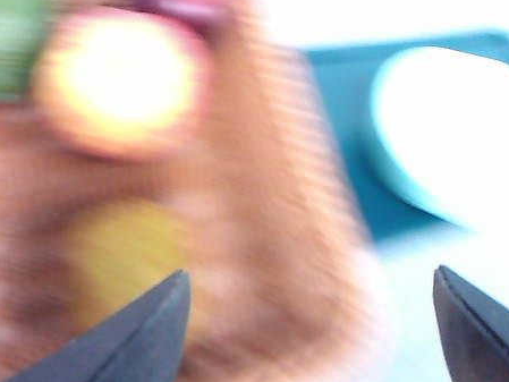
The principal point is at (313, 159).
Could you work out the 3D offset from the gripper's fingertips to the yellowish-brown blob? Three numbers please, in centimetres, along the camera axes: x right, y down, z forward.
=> -8.3, 1.0, 10.2
